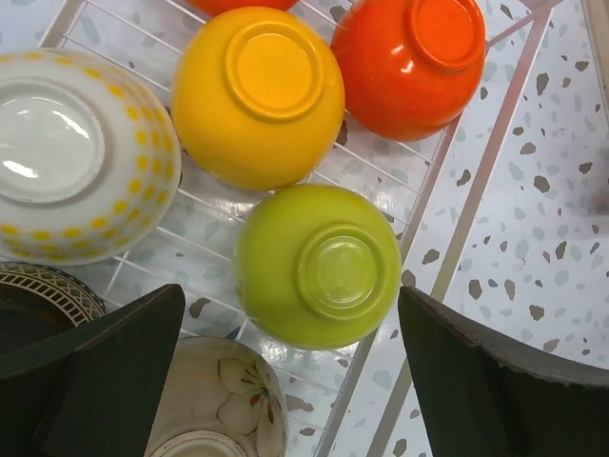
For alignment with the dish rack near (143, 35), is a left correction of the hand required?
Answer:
Yes.
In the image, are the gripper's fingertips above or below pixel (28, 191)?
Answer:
Below.
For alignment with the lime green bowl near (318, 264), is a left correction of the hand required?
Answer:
No.
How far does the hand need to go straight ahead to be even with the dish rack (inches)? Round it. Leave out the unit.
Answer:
8
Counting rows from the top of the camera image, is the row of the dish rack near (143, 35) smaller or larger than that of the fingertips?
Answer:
Smaller.
